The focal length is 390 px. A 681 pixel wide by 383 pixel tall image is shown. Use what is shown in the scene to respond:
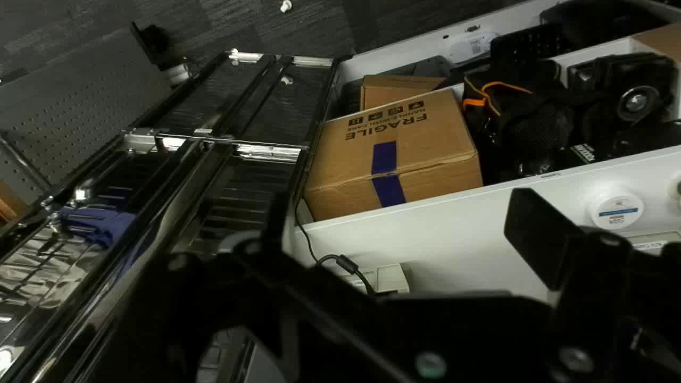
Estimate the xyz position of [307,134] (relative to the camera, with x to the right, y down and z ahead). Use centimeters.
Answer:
(-8.4, -11.9, 88.5)

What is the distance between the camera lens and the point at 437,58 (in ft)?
4.387

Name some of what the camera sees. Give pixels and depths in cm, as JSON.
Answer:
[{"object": "brown cardboard box marked FRAGILE", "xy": [436, 143], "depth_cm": 75.1}]

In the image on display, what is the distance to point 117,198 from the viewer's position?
0.676 metres

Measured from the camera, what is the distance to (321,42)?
1.542 meters

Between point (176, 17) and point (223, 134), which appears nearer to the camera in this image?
point (223, 134)

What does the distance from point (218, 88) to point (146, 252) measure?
701mm

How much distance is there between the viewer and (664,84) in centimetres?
73.1

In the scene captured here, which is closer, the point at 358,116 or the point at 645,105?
the point at 645,105

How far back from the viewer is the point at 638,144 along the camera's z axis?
0.708m

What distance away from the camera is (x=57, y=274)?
20.92 inches

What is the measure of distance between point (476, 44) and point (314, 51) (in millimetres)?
634

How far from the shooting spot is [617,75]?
0.734 metres

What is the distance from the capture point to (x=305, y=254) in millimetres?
695

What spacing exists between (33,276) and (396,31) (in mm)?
1360

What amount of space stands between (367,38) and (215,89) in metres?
0.670

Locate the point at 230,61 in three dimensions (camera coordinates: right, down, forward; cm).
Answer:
(-40.4, -44.8, 138.3)
